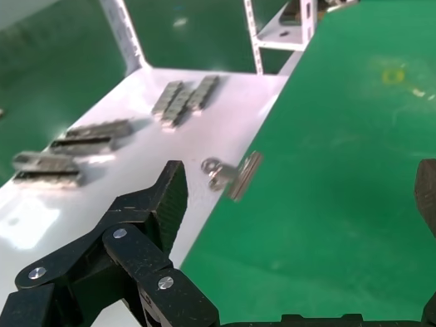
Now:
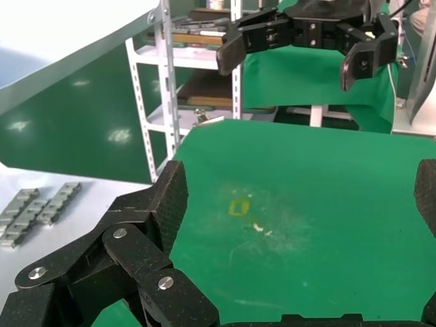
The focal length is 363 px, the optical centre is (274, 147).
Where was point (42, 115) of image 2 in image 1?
[160, 47]
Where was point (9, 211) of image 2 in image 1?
[163, 99]
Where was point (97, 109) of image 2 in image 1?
[206, 38]
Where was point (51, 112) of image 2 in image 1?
[166, 44]
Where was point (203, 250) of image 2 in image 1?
[363, 112]
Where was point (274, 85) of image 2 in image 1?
out of view
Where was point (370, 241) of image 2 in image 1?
out of view
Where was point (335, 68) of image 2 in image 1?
out of view
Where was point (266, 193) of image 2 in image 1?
[421, 63]
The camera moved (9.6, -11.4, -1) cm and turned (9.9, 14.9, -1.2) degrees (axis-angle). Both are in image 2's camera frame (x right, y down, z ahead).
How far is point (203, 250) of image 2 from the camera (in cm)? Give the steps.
Same point in image 1: (363, 112)
Lens distortion: small
With the camera's turn undone = (363, 112) rotated by (-9.9, -14.9, 1.2) degrees = (267, 176)
Parallax in y = 176 − 250 = -74 px
Pixels from centre = 176 − 147 = 29 px
Depth = (focal length × move down − pixels from centre × move ahead) ÷ parallax = (363 × (-11.4) − 29 × (-1)) ÷ (-74) = (-4138.2 − (-29)) ÷ (-74) = -4109.2 ÷ (-74) = 55.5 cm
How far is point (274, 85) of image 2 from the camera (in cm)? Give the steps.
Same point in image 1: out of view, so can't triangulate
Estimated depth ≈ 162.2 cm
